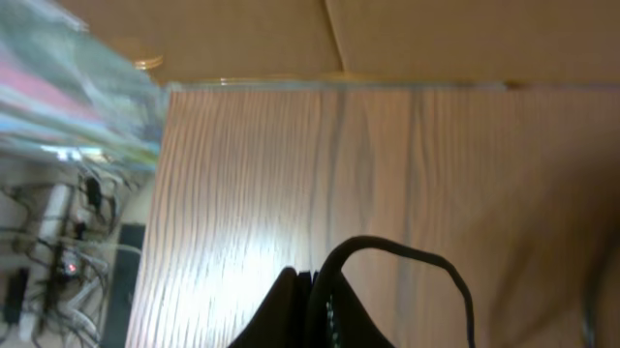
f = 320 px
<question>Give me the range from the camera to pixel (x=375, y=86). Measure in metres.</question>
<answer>0.299 metres.</answer>
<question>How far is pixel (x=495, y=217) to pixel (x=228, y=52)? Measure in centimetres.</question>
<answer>26.8 centimetres.</answer>
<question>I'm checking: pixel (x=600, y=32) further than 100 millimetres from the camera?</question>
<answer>Yep.</answer>
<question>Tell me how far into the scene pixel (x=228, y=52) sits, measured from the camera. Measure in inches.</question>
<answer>11.0 inches.</answer>
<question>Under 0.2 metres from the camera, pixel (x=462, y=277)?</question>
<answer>Nope.</answer>
